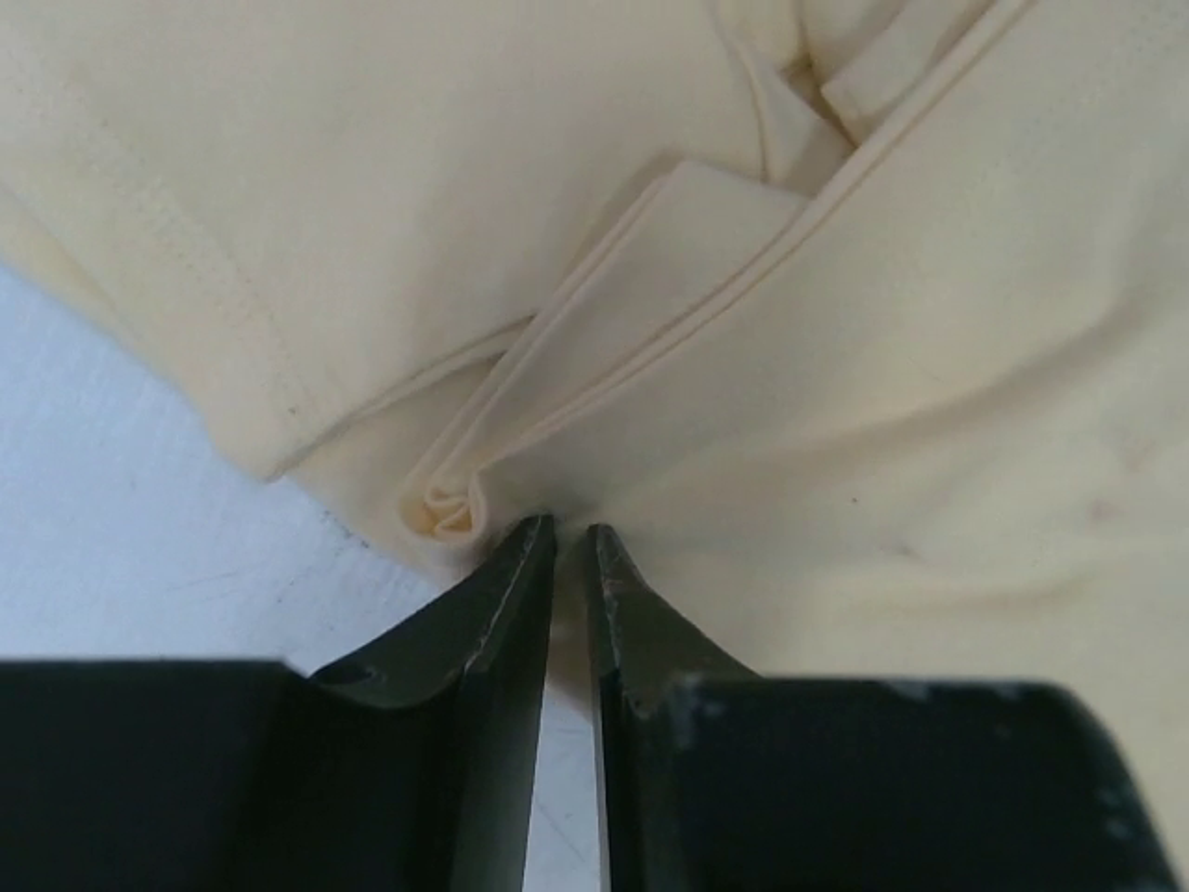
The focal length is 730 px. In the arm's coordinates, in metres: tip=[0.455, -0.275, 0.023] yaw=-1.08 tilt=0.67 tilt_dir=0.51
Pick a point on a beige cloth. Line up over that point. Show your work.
Beige cloth: pixel (472, 264)
Where the gripper would land: (566, 538)
Offset right in the picture ~ -0.018 m
Offset up in the picture ~ 0.054 m
Picture right, in the arm's axes = (cos(yaw), sin(yaw)) = (cos(-1.08), sin(-1.08)) = (0.471, -0.882)
Picture up, in the arm's axes = (-sin(yaw), cos(yaw)) = (0.882, 0.471)
Move = offset right * picture right + offset up * picture up = -0.018 * (0.471, -0.882) + 0.054 * (0.882, 0.471) = (0.039, 0.041) m
Target = tip + move = (0.455, -0.275) + (0.039, 0.041) = (0.494, -0.234) m
Length of the move = sqrt(0.039**2 + 0.041**2) = 0.057 m
Lined up before the move (within 0.02 m)? 0.057 >= 0.02, so no
